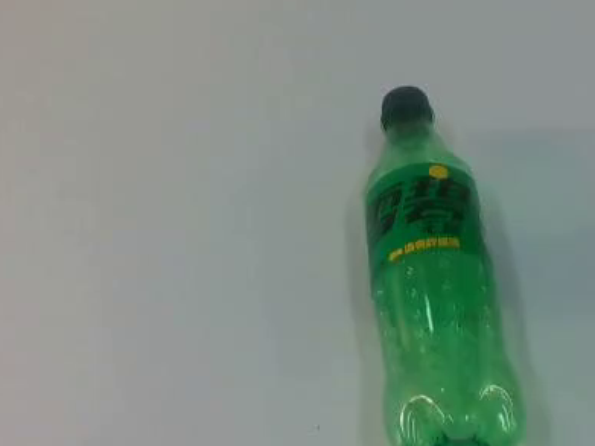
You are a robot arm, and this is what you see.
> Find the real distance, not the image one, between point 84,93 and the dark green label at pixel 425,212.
28.8cm
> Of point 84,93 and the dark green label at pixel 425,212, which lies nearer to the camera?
the dark green label at pixel 425,212
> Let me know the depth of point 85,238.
55.1cm
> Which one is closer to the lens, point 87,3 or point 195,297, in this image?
point 195,297
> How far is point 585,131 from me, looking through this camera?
56.5cm
